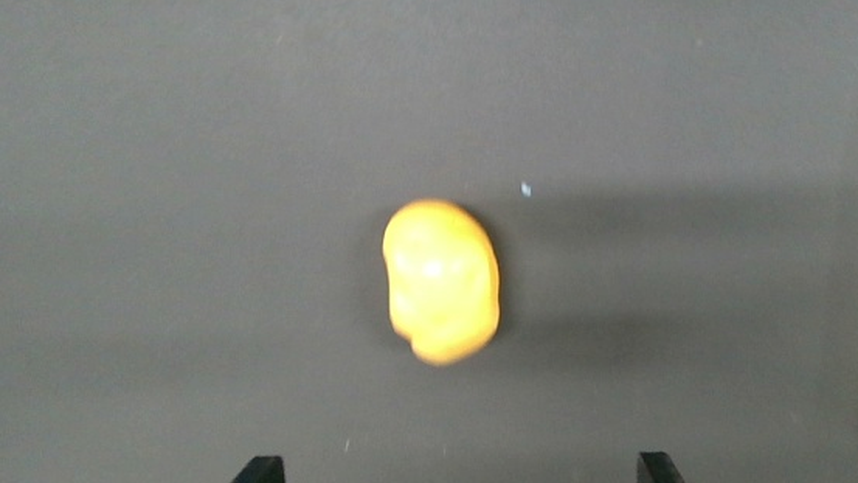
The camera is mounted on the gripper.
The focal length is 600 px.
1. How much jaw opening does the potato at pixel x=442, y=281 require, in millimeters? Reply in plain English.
Width-wise, the potato at pixel x=442, y=281 comes in at 63 millimeters.
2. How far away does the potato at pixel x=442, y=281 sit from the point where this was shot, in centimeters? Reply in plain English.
Looking through the camera, the potato at pixel x=442, y=281 is about 33.3 centimeters away.
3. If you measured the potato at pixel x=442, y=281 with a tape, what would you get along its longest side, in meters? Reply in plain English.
Tip to tip, the potato at pixel x=442, y=281 measures about 0.096 meters.
